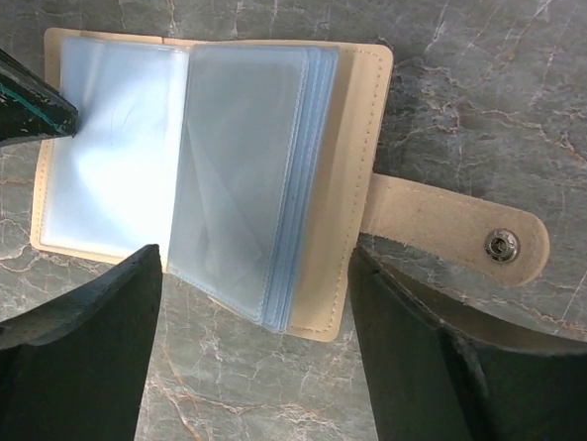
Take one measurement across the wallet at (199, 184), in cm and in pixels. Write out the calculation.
Real size ~ 19.0 cm
Opposite edges: (35, 176), (475, 198)
Size in pixels = sqrt((475 - 35)**2 + (198 - 176)**2) = 441 px
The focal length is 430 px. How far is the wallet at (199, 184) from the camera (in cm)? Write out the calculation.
Depth = focal length * real size / size in pixels = 430 * 19.0 / 441 = 18.5 cm
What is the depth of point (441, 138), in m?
0.162
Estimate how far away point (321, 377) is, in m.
0.189
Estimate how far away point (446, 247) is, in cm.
15.7
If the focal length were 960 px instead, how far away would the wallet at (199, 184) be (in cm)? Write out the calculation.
Depth = focal length * real size / size in pixels = 960 * 19.0 / 441 = 41.4 cm
